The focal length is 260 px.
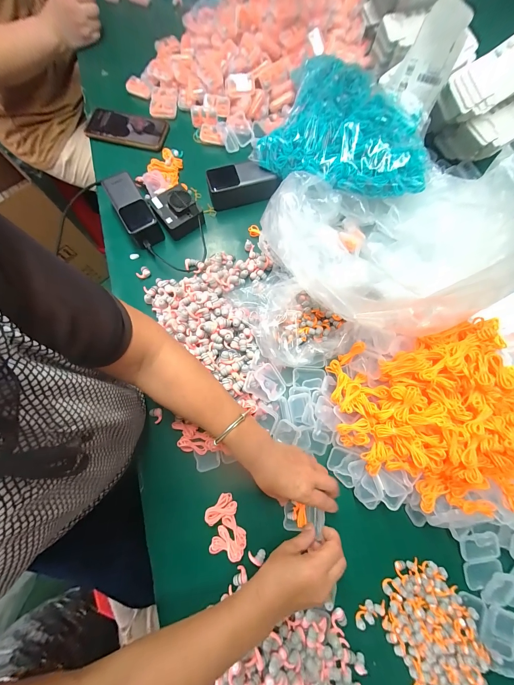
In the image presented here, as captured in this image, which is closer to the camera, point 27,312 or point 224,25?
point 27,312

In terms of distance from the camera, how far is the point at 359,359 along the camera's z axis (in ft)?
1.385

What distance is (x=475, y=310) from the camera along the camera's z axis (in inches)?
12.21

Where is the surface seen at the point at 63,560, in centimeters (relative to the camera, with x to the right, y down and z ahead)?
(-30.3, 34.2, 40.8)

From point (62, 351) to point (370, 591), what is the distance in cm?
51.1

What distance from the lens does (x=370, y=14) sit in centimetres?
56.2

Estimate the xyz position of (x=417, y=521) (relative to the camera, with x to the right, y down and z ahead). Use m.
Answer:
(0.248, 0.278, 0.398)

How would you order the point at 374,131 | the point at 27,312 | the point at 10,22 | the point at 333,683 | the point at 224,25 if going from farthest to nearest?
the point at 10,22, the point at 224,25, the point at 374,131, the point at 333,683, the point at 27,312

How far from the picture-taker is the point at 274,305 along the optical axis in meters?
0.382

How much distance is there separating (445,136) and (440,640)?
86.0 cm

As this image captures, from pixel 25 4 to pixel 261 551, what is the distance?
1.209 m

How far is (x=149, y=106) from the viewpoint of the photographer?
0.575 m

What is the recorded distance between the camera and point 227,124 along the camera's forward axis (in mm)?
532

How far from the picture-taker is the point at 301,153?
17.29 inches

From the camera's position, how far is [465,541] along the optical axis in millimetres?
381

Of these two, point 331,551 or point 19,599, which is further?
point 19,599

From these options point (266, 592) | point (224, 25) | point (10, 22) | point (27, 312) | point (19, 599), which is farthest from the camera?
point (19, 599)

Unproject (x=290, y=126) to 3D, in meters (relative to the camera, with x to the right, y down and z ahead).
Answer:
(0.055, -0.361, 0.440)

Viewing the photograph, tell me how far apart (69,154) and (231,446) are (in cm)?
96.2

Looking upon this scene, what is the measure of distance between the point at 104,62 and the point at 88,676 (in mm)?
1037

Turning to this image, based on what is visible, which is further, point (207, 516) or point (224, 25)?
point (224, 25)

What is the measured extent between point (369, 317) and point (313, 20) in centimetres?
62.0

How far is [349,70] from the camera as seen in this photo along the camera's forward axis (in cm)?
44.2
